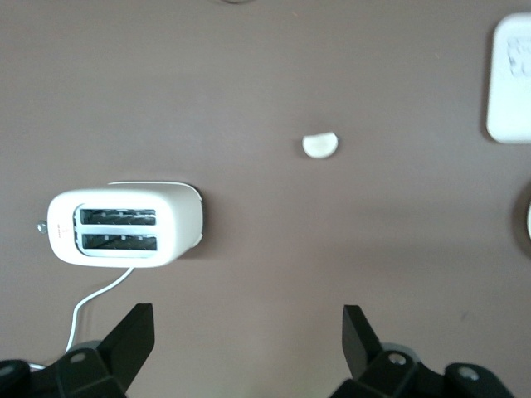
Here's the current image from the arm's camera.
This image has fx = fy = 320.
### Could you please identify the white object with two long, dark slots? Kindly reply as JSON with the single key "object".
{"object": "toaster"}

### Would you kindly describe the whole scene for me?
A white two-slot toaster with a white cord sits on the left of a plain greyish-brown surface. A small white object lies near the middle, and other white items are partly visible at the right edge. Two black gripper fingers reach in from the bottom of the view.

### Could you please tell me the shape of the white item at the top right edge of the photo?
Rectangular with rounded corners

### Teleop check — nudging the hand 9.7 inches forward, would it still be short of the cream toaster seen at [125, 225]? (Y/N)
Y.

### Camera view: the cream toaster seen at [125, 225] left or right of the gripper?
left

